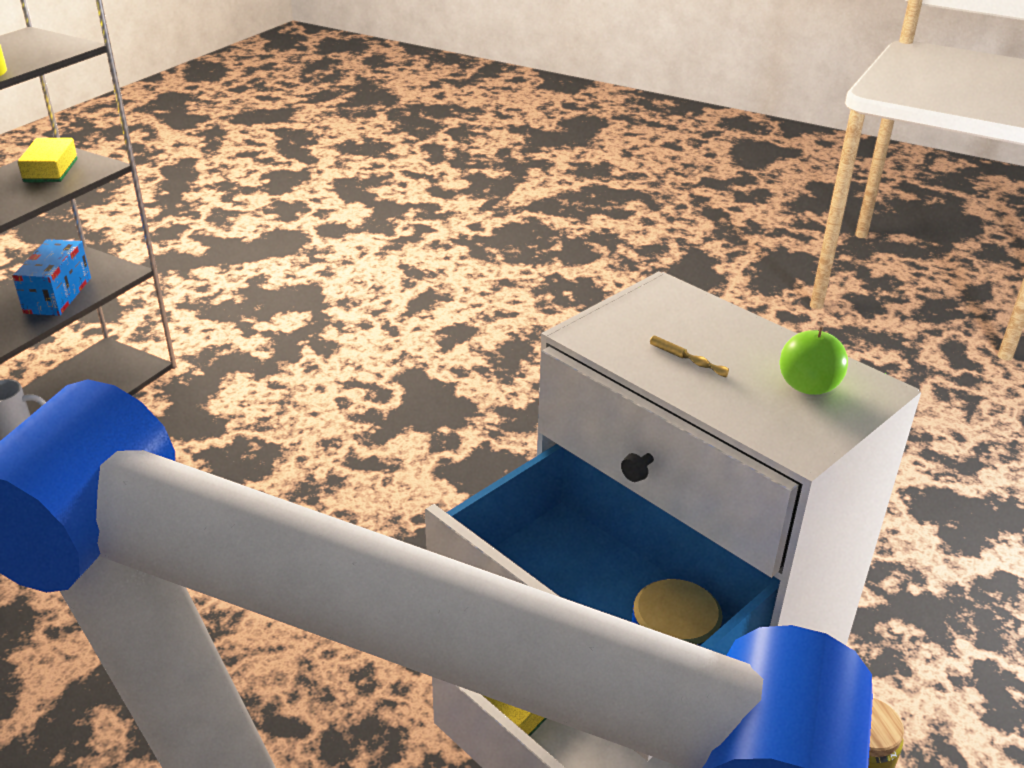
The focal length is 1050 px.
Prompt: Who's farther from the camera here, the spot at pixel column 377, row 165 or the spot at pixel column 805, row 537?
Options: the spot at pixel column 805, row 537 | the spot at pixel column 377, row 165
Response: the spot at pixel column 377, row 165

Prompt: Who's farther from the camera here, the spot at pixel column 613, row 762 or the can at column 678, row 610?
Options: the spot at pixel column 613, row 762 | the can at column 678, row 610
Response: the spot at pixel column 613, row 762

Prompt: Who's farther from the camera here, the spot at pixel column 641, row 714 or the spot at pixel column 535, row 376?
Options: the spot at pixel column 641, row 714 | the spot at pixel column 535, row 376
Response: the spot at pixel column 535, row 376

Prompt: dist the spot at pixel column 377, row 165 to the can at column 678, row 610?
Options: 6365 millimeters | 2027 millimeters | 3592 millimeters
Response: 2027 millimeters

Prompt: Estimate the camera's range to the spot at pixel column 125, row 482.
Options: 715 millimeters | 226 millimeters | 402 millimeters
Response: 715 millimeters

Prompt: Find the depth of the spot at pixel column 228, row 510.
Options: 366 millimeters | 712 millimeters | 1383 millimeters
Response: 712 millimeters

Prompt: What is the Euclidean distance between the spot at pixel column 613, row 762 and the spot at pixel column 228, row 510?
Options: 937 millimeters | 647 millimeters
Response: 647 millimeters

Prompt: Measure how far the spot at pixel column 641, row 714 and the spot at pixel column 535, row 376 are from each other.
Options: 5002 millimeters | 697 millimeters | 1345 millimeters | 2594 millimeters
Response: 1345 millimeters

